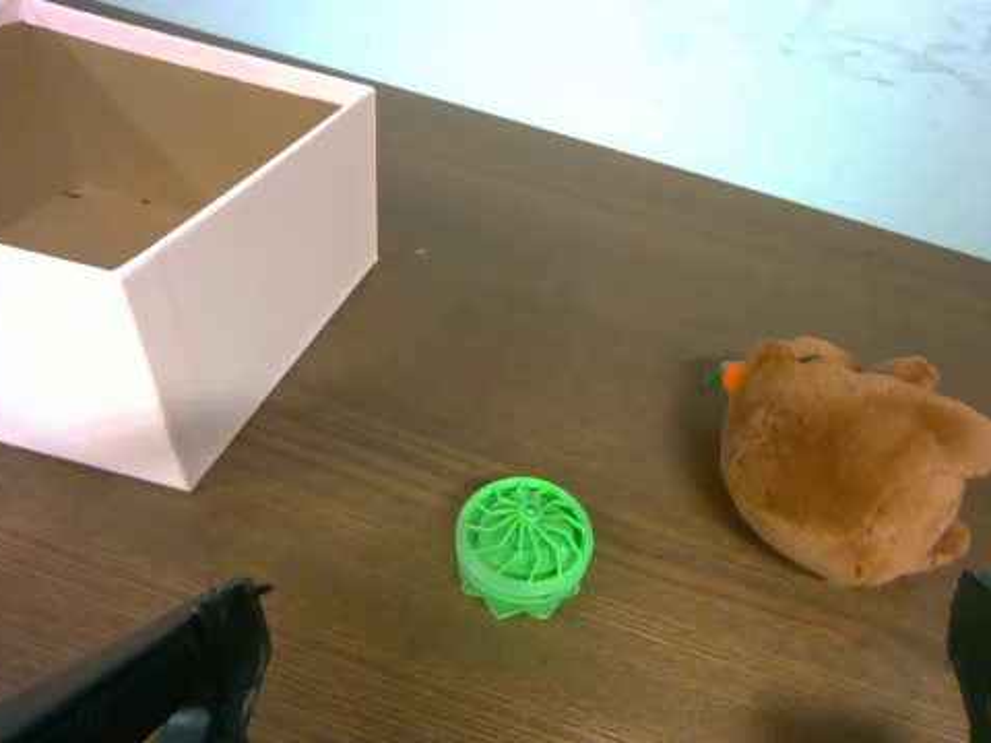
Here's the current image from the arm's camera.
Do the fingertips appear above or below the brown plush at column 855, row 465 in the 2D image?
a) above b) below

b

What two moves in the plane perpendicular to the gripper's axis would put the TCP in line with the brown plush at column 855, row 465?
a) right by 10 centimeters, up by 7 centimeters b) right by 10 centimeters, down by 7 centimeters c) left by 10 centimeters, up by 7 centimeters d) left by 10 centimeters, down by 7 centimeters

b

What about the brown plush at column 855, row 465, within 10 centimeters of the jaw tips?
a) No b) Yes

a

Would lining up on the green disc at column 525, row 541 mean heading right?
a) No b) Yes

a

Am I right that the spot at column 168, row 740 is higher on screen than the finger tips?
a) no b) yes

a

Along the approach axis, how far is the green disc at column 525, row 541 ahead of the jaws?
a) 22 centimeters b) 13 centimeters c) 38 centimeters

b

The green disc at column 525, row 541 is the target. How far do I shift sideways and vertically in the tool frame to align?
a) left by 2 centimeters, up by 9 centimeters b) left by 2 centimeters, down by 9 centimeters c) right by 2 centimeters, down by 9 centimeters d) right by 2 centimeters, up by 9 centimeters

b

